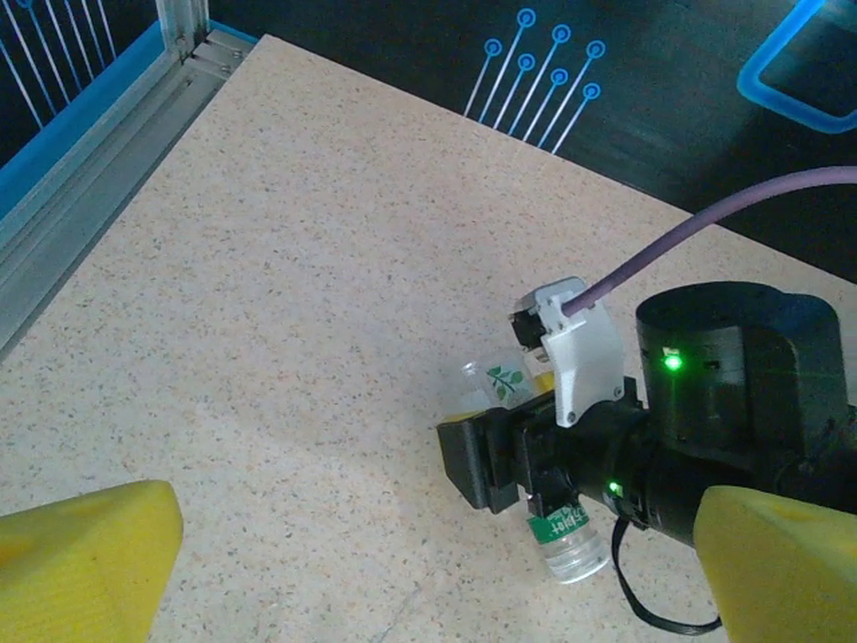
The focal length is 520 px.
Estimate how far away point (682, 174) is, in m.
0.58
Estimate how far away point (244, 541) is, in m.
0.33
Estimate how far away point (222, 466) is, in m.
0.35
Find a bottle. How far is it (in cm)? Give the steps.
Location: (572, 545)
Edges: (544, 554), (593, 530)
Apparent size = √((593 − 544)² + (554 − 530)²) = 55 px
True size ≈ 3.7 cm
Depth = focal length × true size ÷ apparent size = 520 × 3.7 ÷ 55 = 35.0 cm
